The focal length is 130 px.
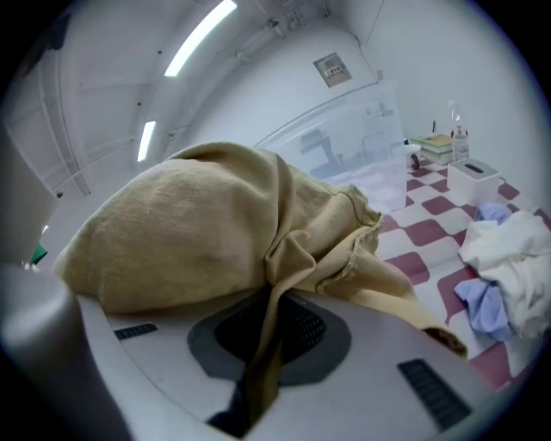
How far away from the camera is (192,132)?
273.9cm

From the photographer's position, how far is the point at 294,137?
589 mm

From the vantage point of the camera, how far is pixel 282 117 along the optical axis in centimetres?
209.4

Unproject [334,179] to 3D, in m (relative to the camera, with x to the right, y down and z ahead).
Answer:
(0.315, -0.233, 0.631)

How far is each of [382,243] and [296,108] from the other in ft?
8.99

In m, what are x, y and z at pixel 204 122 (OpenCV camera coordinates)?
(-1.726, -2.492, 2.504)

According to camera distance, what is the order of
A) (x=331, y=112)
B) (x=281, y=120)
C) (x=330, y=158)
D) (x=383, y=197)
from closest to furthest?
(x=383, y=197) → (x=330, y=158) → (x=331, y=112) → (x=281, y=120)

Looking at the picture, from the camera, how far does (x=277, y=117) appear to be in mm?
2120

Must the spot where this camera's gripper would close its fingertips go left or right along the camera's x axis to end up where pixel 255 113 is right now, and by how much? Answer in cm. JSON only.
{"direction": "left", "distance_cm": 38.3}

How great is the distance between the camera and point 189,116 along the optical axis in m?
2.31

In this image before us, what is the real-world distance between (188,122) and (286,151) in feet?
12.19

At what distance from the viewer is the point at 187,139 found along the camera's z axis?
9.552 feet

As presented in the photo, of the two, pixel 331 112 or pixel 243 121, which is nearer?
pixel 331 112

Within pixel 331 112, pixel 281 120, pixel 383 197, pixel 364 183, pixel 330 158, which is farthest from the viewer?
pixel 281 120

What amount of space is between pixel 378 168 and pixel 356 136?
0.18m

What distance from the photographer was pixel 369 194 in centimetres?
38.6

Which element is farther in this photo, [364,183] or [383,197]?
[364,183]

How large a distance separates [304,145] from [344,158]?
212 millimetres

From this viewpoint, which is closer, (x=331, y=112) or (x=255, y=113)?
(x=331, y=112)

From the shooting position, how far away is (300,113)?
1961 mm

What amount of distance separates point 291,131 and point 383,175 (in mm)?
2492

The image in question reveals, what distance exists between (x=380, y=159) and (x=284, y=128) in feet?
8.03

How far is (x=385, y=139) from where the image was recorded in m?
0.41

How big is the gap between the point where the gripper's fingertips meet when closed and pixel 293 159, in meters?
0.69

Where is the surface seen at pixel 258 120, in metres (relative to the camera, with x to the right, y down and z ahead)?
(-0.323, -2.113, 2.235)

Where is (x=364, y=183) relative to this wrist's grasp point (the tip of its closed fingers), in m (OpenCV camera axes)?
(0.369, -0.214, 0.345)
